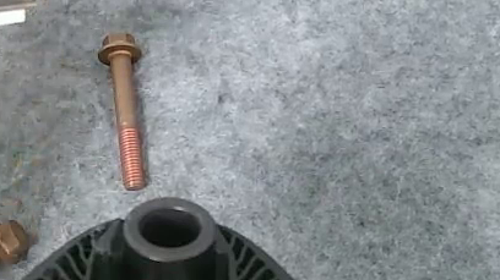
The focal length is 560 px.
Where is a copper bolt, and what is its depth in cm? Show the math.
Pixel: (119, 54)
Opposite edges: (119, 33), (123, 186)
Apparent size = √((123 - 119)² + (186 - 33)²) = 153 px
True size ≈ 7.0 cm
Distance = focal length · true size / apparent size = 560 · 7.0 / 153 = 25.6 cm
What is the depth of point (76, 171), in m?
0.25
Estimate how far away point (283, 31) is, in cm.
25.3
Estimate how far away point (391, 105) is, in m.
0.23
